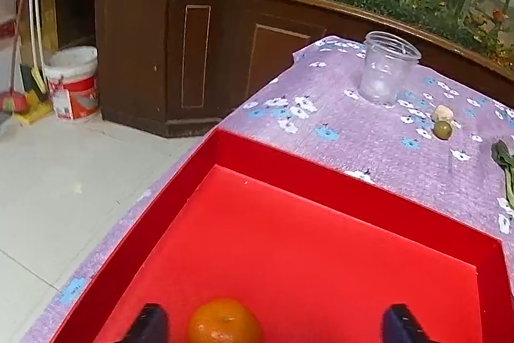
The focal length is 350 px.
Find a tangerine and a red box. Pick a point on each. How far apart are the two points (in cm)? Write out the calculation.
Tangerine: at (224, 333), depth ≈ 14.5 cm
Red box: at (492, 282), depth ≈ 21.5 cm
Difference in the image plane ≈ 18.1 cm
Depth difference = 21.5 - 14.5 = 7.0 cm
Distance = √(difference in the image plane² + depth difference²) = √(18.1² + 7.0²) = 19.4 cm
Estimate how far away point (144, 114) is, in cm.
148.5
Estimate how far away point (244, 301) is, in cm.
18.7
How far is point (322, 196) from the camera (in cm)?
24.8
